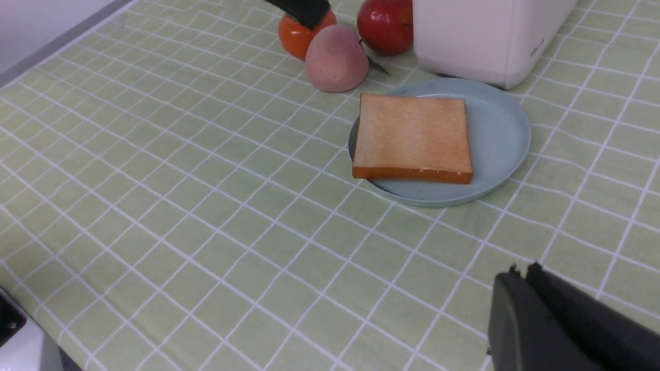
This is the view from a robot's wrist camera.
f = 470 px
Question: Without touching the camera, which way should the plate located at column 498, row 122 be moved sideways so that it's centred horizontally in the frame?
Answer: left

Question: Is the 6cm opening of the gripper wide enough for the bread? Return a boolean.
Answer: false

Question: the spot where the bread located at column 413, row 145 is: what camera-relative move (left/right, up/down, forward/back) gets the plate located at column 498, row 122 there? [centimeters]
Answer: 9.6cm left, 2.7cm down, 3.4cm back

